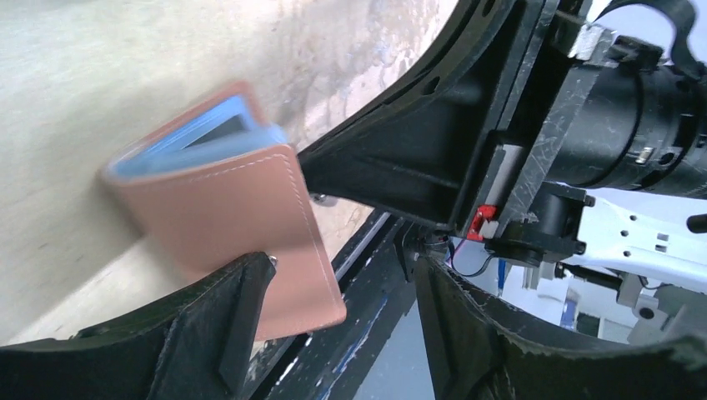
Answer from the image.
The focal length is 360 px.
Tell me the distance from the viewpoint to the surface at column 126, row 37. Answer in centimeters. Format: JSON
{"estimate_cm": 13.7}
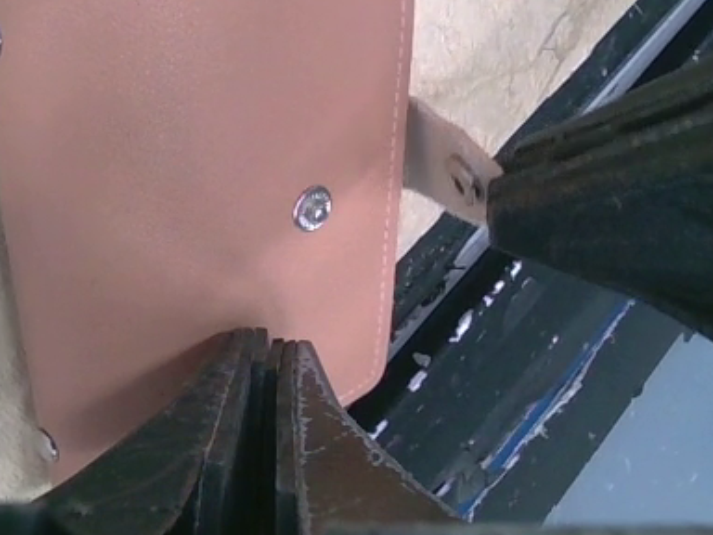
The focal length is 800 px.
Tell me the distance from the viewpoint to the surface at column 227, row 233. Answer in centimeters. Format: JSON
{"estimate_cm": 13.7}
